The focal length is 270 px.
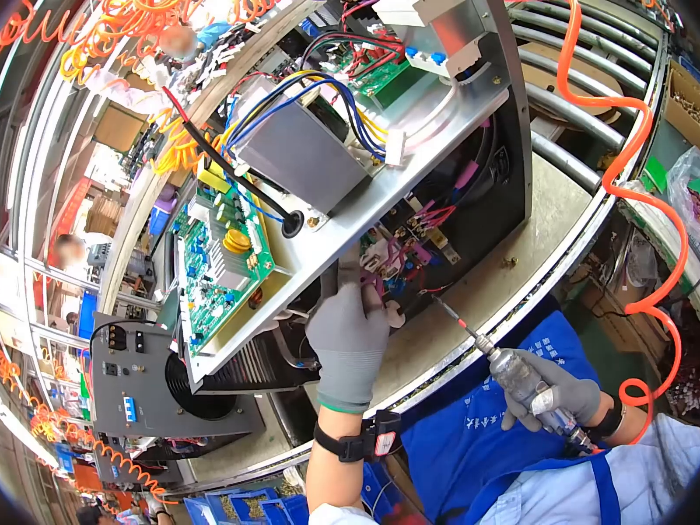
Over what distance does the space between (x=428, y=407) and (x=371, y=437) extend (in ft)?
0.968

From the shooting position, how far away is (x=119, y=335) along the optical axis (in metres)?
0.417

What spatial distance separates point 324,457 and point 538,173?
0.566m

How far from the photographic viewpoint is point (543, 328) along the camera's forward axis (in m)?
0.414

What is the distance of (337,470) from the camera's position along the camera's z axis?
241mm

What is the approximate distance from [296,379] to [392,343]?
7.30 inches

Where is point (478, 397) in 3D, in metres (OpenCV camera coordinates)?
(0.266, 0.281, 0.462)

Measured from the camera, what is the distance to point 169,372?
1.545 feet

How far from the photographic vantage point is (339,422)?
0.248 m

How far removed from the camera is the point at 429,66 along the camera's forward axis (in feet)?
0.561

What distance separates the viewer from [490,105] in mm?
174

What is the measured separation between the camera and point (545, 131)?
1.934 feet

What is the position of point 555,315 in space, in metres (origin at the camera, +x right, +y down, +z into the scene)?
(0.408, 0.110, 0.412)

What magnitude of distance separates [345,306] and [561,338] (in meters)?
0.439

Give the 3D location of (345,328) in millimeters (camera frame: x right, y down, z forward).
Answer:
(-4, 61, 243)

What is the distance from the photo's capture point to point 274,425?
0.567m
